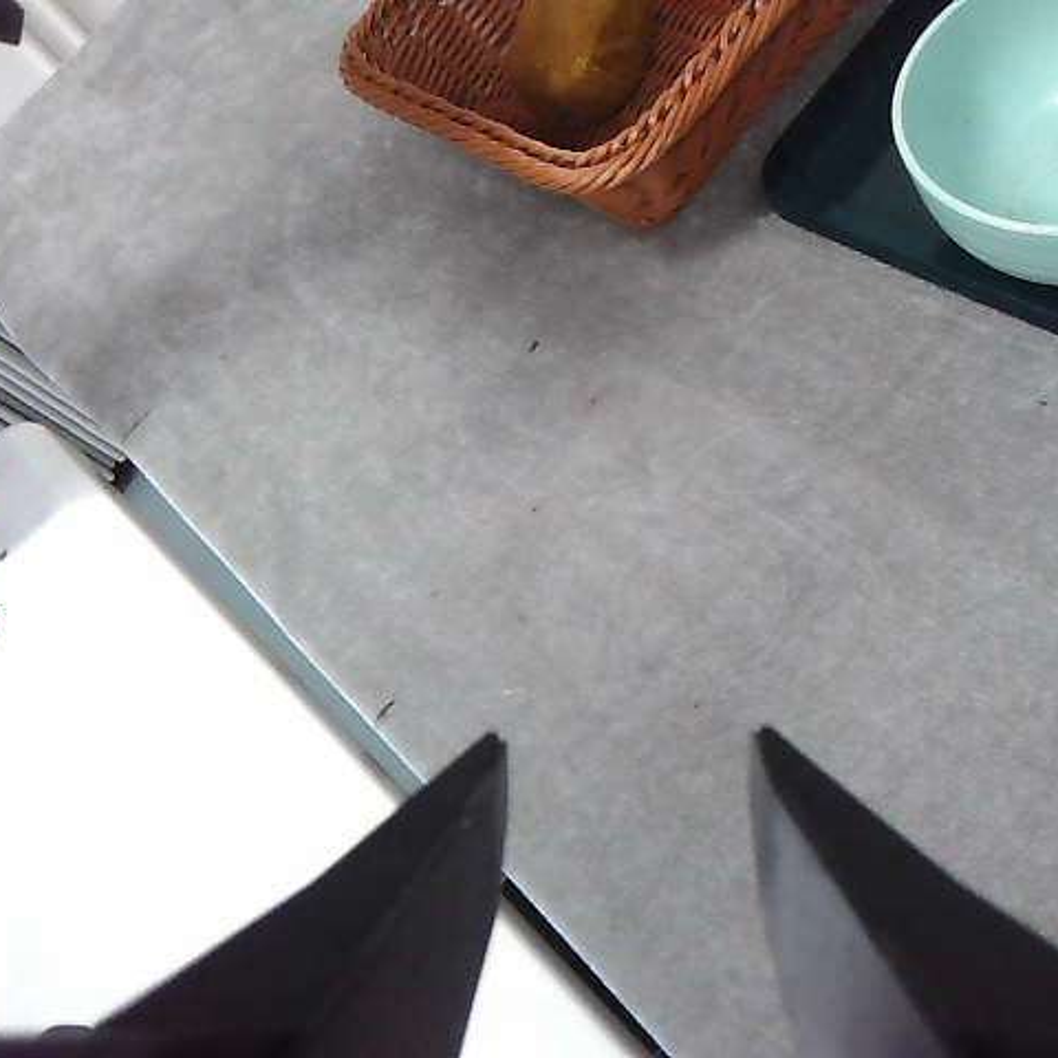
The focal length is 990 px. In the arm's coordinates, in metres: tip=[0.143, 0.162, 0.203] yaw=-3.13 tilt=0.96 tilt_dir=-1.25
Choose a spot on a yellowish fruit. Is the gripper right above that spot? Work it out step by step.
Yellowish fruit: pixel (580, 54)
Going straight down, the gripper lands at: (890, 951)
Error right in the picture: about -0.070 m
Error up in the picture: about 0.333 m
Picture right, in the arm's axes = (cos(yaw), sin(yaw)) = (cos(-3.13), sin(-3.13)) = (-1.000, -0.012)
Picture up, in the arm's axes = (-sin(yaw), cos(yaw)) = (0.012, -1.000)
Move = error right * picture right + error up * picture up = -0.070 * (-1.000, -0.012) + 0.333 * (0.012, -1.000) = (0.074, -0.332) m
Target = tip + move = (0.143, 0.162) + (0.074, -0.332) = (0.217, -0.170) m
Length of the move = sqrt(0.074^2 + (-0.332)^2) = 0.340 m
Lined up (within 0.02 m)? 0.340 >= 0.02, so no
